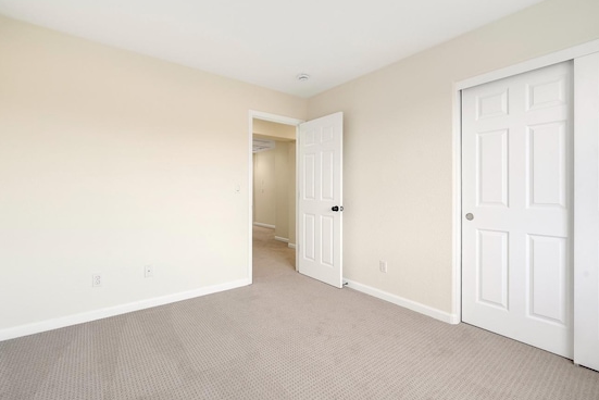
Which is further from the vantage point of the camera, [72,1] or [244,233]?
[244,233]

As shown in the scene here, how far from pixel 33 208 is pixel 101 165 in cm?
60

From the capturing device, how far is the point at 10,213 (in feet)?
7.07

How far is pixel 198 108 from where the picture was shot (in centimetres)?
309

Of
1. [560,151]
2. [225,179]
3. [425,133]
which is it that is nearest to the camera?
[560,151]

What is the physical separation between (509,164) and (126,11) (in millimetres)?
3232

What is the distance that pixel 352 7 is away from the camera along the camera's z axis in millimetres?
2045

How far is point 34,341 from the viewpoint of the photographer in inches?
84.4

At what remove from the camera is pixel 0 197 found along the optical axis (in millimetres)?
2117

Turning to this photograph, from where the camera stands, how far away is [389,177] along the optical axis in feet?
9.96

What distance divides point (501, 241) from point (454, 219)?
378 millimetres

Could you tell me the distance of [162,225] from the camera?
9.49ft

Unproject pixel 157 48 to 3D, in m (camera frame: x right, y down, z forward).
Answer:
(-1.38, -1.46, 2.62)

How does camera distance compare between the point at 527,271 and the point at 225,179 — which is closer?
the point at 527,271

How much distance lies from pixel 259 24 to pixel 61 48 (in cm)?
174

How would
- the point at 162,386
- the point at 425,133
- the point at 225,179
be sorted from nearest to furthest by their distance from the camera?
1. the point at 162,386
2. the point at 425,133
3. the point at 225,179

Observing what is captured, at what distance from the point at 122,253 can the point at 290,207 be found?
152 inches

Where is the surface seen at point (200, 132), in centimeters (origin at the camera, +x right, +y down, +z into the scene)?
(-113, -77, 312)

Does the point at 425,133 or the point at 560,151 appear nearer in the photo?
the point at 560,151

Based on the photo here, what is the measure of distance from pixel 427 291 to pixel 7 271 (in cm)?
361

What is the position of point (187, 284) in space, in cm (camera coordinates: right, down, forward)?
(-125, 93, 307)

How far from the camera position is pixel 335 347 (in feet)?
7.07

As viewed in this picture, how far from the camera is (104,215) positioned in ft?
8.41
